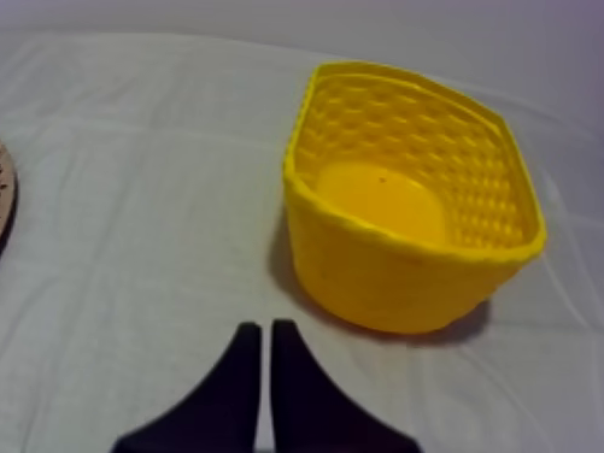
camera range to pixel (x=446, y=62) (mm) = 632
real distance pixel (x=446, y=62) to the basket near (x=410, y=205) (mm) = 320
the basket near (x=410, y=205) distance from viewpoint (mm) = 428
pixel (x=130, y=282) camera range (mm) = 305
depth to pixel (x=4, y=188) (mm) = 322
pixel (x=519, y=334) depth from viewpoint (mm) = 348
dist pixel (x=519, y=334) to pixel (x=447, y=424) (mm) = 114
